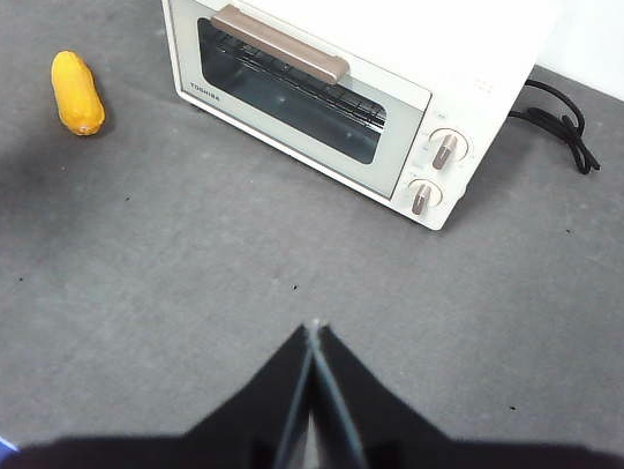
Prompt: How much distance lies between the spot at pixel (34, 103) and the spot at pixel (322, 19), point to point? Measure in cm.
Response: 39.2

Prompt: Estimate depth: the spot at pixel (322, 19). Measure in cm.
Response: 47.9

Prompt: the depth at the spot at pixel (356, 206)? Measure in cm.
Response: 62.5

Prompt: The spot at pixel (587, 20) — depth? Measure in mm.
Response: 729

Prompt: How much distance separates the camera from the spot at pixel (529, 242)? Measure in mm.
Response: 625

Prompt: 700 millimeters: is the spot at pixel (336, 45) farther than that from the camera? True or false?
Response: False

